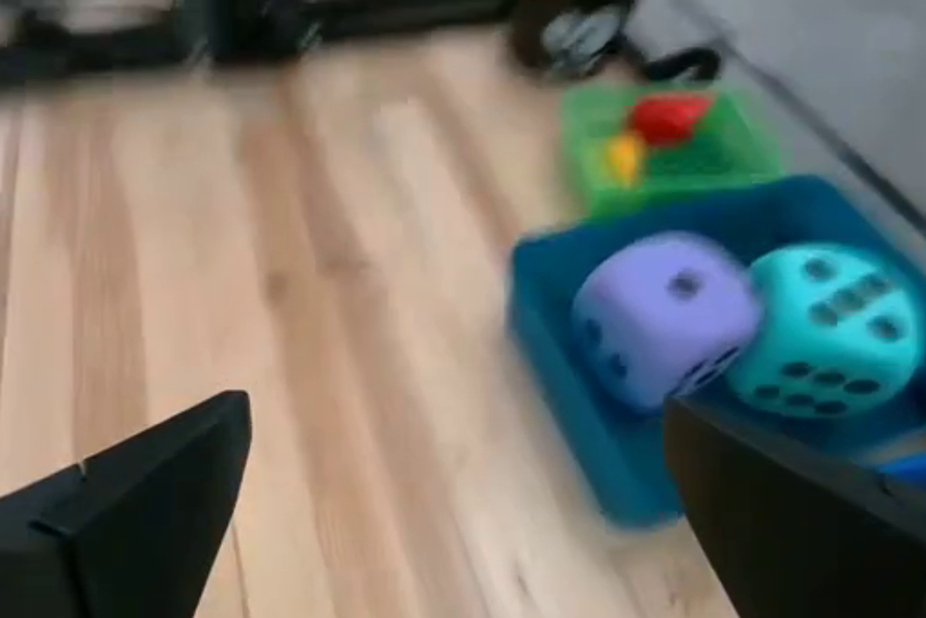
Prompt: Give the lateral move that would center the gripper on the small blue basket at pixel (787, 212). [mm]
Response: 274 millimetres to the right

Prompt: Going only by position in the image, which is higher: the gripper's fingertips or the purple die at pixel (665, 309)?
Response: The purple die at pixel (665, 309)

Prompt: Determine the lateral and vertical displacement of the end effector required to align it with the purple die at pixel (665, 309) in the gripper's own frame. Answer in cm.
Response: 13.7 centimetres to the right / 5.5 centimetres down

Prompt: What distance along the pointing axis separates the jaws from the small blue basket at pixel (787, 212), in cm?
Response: ~33.7 centimetres

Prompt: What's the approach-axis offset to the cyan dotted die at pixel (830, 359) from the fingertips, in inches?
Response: ~8.0 inches

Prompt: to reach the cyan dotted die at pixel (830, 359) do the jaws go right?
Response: Yep

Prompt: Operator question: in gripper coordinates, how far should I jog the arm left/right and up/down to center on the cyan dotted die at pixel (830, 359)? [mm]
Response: 229 millimetres to the right / 80 millimetres down

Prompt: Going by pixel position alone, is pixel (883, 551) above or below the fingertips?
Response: Below

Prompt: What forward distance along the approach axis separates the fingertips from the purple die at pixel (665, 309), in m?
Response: ~0.215 metres

